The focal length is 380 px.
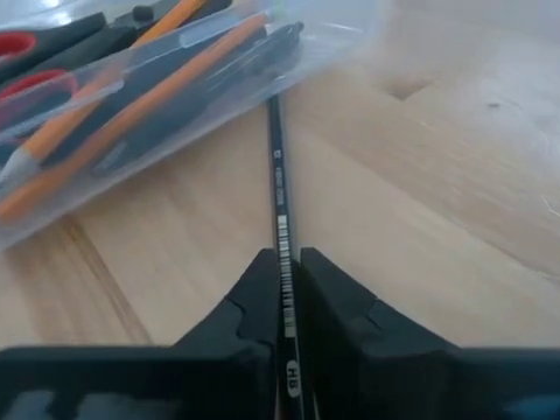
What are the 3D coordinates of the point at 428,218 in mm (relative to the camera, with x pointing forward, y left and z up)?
(104, -40, -2)

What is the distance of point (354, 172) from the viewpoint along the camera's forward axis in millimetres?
115

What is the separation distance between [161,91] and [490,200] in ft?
0.345

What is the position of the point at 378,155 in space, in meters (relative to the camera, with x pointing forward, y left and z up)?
(0.120, -0.031, 0.017)

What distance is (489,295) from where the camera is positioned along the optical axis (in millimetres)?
90

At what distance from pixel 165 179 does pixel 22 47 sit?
75 millimetres

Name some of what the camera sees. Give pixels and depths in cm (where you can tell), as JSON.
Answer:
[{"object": "dark pencil", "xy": [278, 175], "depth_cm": 11.6}, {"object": "clear box", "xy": [135, 111]}]

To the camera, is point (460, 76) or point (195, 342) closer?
point (195, 342)

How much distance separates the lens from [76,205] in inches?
4.15

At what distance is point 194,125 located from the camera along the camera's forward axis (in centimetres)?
12.7

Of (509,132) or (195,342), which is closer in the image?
(195,342)

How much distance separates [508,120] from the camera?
0.137 metres

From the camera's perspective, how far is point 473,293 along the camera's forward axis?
0.090 meters

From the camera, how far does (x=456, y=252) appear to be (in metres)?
0.097

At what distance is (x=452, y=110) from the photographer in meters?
0.140

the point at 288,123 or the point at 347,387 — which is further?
the point at 288,123

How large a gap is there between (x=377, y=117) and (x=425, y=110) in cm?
1.9

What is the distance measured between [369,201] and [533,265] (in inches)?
1.68
